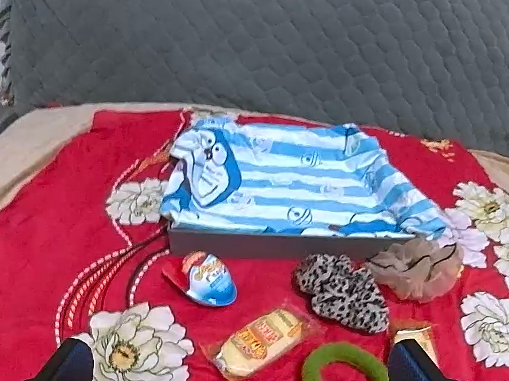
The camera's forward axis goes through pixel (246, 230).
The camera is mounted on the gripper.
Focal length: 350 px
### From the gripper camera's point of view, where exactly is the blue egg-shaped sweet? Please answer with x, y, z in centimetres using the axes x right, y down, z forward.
(-3.4, 3.9, 33.5)

